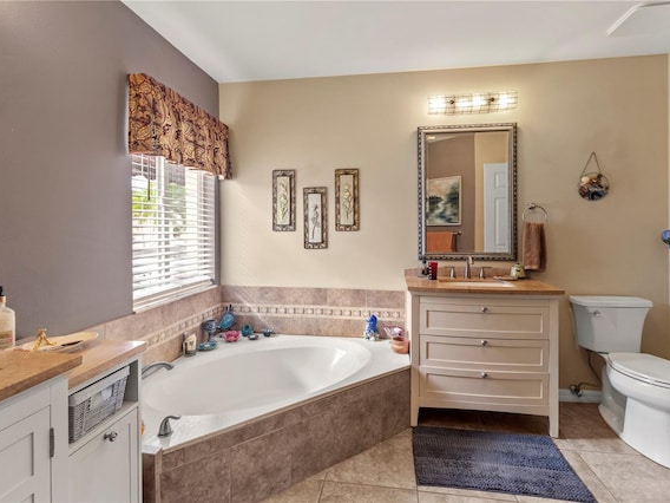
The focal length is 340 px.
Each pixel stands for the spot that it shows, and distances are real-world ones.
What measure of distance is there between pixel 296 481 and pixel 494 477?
1060mm

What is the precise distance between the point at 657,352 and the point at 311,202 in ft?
9.37

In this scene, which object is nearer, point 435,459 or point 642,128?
point 435,459

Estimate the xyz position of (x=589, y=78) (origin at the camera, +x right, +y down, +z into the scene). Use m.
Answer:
(1.91, -1.30, 2.61)

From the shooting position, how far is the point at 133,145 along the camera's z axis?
74.7 inches

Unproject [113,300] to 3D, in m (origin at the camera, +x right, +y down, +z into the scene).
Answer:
(-1.19, 0.26, 1.84)

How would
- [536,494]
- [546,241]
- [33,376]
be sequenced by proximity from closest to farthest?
[33,376], [536,494], [546,241]

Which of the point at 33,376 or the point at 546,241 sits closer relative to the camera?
the point at 33,376

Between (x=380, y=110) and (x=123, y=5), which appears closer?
(x=123, y=5)

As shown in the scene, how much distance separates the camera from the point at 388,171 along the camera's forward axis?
9.26ft

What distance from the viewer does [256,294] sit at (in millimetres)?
2976

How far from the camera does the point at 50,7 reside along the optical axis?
148cm

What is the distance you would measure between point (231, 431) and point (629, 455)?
2281 millimetres

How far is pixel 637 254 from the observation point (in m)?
2.59

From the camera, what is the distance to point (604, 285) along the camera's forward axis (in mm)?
2626

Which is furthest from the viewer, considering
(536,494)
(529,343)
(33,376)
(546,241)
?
(546,241)

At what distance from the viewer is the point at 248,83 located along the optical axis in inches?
116

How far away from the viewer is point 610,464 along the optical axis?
6.42 feet

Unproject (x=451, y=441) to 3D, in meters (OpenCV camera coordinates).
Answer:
(0.73, 1.20, 2.18)

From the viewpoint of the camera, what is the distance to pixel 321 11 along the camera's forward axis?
2002mm

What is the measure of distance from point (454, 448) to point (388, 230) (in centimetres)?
158

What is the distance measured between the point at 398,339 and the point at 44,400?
2.10 m

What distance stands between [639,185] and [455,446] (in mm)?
2322
